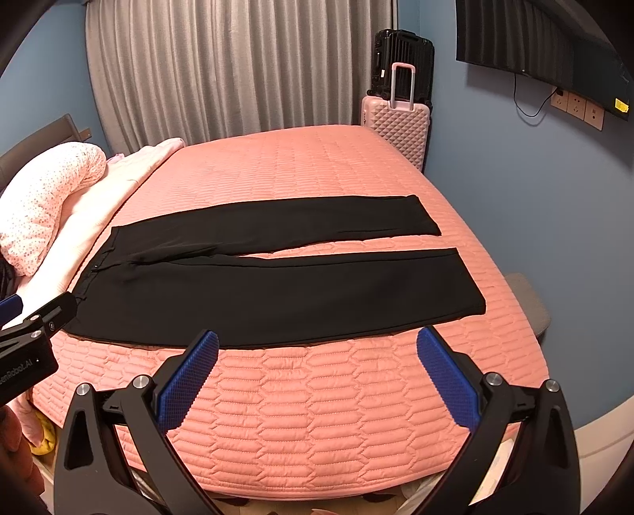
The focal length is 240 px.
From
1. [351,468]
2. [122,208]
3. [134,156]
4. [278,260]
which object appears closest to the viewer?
[351,468]

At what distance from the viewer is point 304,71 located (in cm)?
129.5

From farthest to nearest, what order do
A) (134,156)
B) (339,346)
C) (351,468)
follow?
1. (134,156)
2. (339,346)
3. (351,468)

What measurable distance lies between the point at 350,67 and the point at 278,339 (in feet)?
5.490

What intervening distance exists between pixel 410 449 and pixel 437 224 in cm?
49.2

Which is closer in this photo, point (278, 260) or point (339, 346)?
point (339, 346)

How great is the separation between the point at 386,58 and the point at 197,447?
1717mm

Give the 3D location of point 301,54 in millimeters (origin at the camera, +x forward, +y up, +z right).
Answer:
(1198, 1346, -109)

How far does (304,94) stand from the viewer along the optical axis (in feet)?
4.630

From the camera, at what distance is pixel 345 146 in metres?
0.939

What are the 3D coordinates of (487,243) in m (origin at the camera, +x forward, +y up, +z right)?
(1.048, 0.083, 0.870)

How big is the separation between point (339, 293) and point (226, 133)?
5.194 feet

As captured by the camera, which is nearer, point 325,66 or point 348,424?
point 348,424

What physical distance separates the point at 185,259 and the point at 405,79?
146.1 centimetres

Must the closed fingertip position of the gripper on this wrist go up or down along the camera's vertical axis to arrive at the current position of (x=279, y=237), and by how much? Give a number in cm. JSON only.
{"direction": "up", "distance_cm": 8.3}

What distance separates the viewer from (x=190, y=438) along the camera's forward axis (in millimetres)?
242

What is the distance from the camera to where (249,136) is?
3.783 ft

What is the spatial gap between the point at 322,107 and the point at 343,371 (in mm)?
1682

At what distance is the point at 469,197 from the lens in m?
1.125

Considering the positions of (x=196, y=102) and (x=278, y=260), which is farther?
(x=196, y=102)

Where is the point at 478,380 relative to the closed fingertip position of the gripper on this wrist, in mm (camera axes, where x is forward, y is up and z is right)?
(-63, -7, 56)

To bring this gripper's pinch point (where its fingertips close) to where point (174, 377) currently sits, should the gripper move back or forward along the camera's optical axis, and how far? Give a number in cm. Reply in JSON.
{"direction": "back", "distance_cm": 5.8}

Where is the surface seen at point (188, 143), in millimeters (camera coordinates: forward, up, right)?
(1532, 886, -988)

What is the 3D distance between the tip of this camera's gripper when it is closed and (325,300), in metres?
0.271

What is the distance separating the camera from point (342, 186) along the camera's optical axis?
0.681 m

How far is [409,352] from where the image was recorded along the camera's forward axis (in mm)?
328

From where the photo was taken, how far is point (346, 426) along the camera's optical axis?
257 mm
